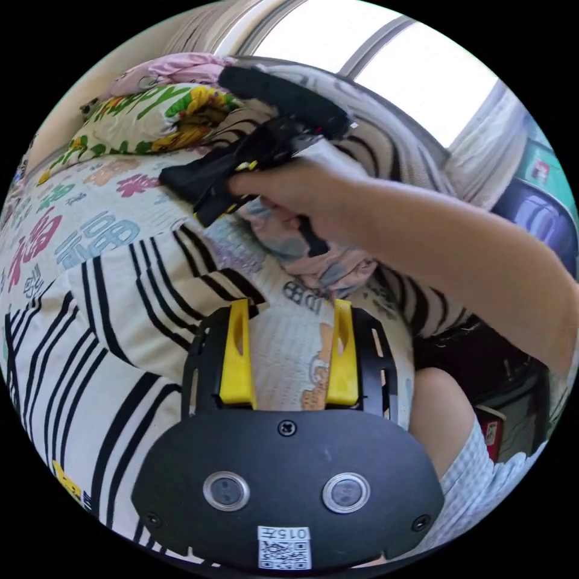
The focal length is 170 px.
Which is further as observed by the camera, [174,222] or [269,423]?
[174,222]

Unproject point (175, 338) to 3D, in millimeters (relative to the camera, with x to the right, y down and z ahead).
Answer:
(-135, 50, 166)

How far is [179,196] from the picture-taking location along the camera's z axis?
289mm

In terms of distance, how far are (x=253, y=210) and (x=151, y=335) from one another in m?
0.264

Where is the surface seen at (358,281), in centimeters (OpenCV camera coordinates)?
(12.9, -2.5, 31.4)

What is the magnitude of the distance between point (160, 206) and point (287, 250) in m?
0.281

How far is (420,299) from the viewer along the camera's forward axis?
1.113ft

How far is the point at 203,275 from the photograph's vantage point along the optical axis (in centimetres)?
22.5

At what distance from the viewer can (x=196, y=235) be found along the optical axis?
0.257m

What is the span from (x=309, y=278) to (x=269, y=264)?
76 millimetres

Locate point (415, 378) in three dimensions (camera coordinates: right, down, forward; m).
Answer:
(0.299, 0.202, 0.318)

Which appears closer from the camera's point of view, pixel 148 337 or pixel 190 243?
pixel 148 337

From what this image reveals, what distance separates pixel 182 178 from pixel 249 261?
267mm

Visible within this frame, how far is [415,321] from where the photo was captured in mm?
363

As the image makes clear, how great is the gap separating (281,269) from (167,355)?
0.744 ft

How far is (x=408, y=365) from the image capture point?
1.072 feet

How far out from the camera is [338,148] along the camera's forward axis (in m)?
0.274

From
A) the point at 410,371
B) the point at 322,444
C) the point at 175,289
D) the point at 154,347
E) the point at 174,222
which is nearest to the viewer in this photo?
the point at 322,444

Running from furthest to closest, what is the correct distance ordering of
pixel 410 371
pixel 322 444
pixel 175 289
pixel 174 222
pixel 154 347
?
pixel 410 371 > pixel 174 222 > pixel 175 289 > pixel 154 347 > pixel 322 444

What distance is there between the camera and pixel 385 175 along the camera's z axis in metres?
0.260

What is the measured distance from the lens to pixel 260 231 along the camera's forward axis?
29.9cm

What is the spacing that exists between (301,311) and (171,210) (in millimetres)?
320

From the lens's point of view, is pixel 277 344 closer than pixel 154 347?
No
